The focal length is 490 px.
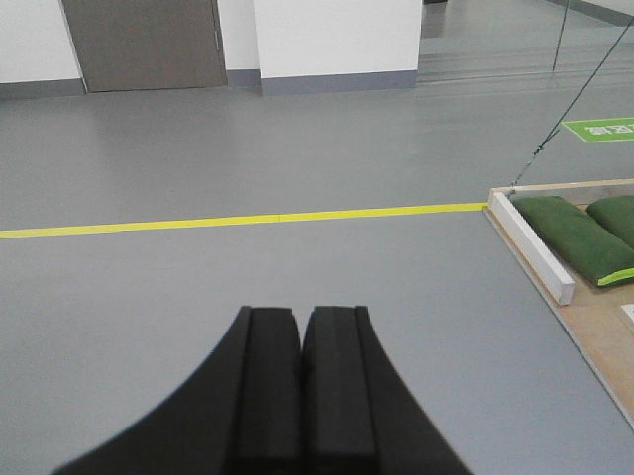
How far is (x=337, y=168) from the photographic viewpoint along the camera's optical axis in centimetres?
211.2

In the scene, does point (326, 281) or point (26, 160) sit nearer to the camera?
point (326, 281)

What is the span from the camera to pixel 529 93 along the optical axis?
2.775 meters

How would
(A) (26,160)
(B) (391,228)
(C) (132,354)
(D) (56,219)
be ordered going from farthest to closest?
(A) (26,160), (D) (56,219), (B) (391,228), (C) (132,354)

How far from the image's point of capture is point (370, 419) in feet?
0.314

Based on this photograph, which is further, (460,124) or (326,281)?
(460,124)

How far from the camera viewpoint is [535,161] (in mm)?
2081

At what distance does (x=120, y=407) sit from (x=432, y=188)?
4.386 ft

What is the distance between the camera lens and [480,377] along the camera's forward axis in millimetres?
1159

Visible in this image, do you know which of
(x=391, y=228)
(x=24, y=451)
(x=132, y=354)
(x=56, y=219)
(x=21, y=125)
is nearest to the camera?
(x=24, y=451)

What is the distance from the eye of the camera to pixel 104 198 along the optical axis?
200.8 centimetres

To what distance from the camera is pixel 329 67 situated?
2912mm

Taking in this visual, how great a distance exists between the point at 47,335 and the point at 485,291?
4.061 ft

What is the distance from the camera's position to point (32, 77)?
3146 mm

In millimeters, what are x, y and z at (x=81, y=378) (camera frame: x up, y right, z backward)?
(-404, -557, -1219)

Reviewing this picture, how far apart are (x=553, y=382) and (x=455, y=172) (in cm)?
105.7

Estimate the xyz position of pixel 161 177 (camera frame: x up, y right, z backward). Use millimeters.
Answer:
(169, -631, -2141)

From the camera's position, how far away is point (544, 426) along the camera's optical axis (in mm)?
1045

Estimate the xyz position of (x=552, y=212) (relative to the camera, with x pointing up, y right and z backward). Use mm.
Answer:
(12, 786, -1568)

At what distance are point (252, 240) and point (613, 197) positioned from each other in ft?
4.007

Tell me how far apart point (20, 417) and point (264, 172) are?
50.42 inches

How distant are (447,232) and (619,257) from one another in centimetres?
50.0

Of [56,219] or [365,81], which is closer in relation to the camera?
[56,219]
